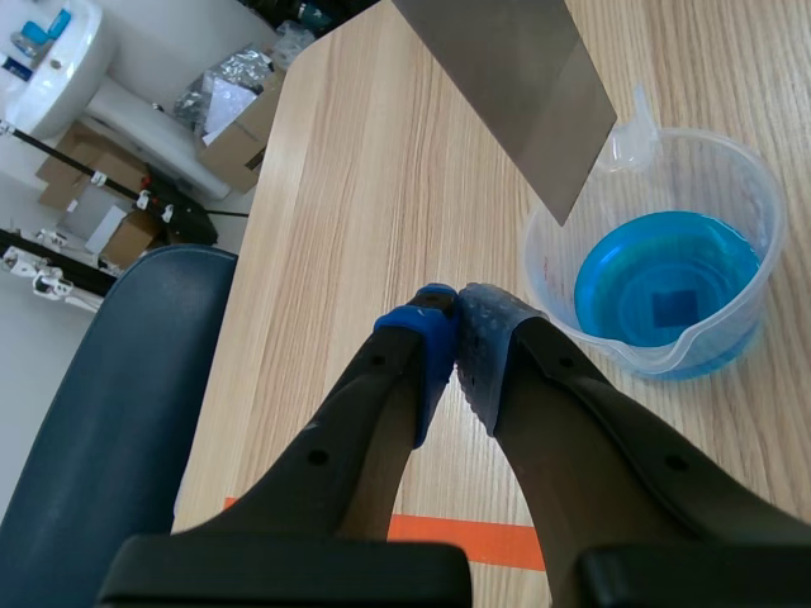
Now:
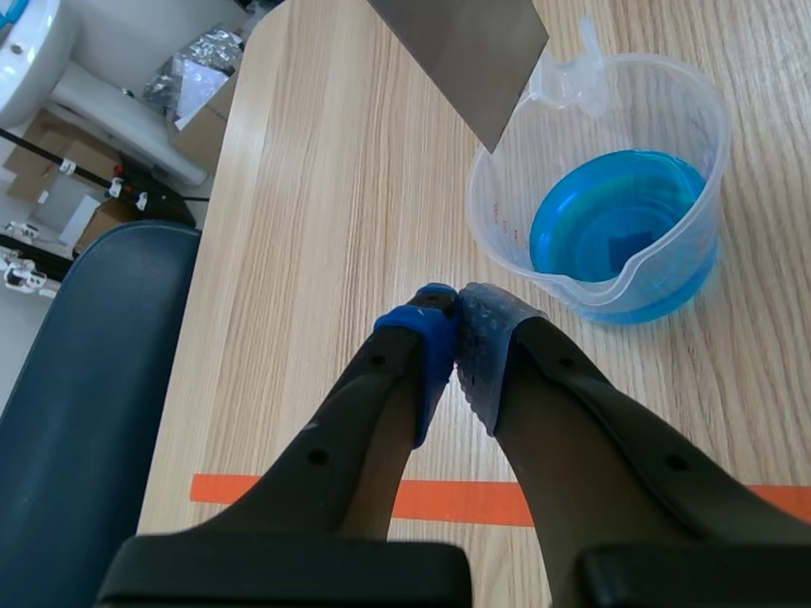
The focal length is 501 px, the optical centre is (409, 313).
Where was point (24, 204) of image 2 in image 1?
[53, 212]
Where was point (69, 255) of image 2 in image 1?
[94, 263]
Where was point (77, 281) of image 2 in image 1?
[118, 301]
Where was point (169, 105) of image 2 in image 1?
[197, 121]
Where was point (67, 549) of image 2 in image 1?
[96, 564]
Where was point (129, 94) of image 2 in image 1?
[160, 109]
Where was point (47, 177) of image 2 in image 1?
[77, 187]
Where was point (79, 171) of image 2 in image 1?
[109, 183]
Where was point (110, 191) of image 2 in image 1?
[138, 203]
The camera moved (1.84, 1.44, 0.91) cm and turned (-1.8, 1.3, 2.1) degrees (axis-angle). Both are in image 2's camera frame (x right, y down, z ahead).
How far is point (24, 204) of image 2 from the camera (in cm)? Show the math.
In image 1: (53, 212)
Lens distortion: small
With the camera's turn undone = (53, 212) rotated by (1.8, -1.3, -2.1) degrees = (29, 207)
Disparity in x = 29 - 24 = 5 px, too small to triangulate
Depth: about 194.2 cm
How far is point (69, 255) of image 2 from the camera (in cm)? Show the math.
In image 1: (94, 263)
Lens distortion: small
With the camera's turn undone = (94, 263) rotated by (1.8, -1.3, -2.1) degrees = (75, 258)
Disparity in x = 75 - 69 = 6 px, too small to triangulate
Depth: about 164.3 cm
